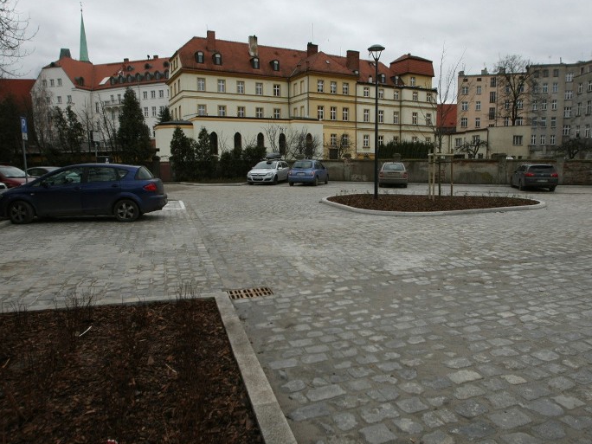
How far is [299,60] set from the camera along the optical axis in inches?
3055

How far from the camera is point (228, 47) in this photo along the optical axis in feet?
238

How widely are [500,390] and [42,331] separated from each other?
4.39m

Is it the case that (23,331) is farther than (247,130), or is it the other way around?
(247,130)

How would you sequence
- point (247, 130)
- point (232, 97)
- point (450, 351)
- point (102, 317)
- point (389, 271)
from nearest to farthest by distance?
1. point (450, 351)
2. point (102, 317)
3. point (389, 271)
4. point (247, 130)
5. point (232, 97)

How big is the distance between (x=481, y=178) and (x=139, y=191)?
2629cm

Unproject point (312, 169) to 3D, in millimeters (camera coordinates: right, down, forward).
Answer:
(1208, -3689, 31737)

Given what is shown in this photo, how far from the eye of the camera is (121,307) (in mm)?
5608

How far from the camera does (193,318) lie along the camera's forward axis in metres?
5.07

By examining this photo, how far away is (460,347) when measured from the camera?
171 inches

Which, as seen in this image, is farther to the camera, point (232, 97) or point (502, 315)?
point (232, 97)

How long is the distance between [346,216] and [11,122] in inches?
2433

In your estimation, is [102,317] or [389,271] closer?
[102,317]

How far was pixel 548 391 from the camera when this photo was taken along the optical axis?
3451 millimetres

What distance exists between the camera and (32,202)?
43.6 ft

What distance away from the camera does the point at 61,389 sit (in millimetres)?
3559

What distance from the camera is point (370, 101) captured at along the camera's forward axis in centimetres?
7504

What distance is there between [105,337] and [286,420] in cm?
237

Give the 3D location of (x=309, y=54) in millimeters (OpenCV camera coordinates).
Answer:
(2369, -28534, 77811)

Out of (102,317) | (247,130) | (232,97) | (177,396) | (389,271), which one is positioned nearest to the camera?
(177,396)

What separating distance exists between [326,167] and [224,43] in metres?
44.8

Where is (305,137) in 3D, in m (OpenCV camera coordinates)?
(1.23, -10.05, 53.90)

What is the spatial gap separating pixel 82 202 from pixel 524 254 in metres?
11.6
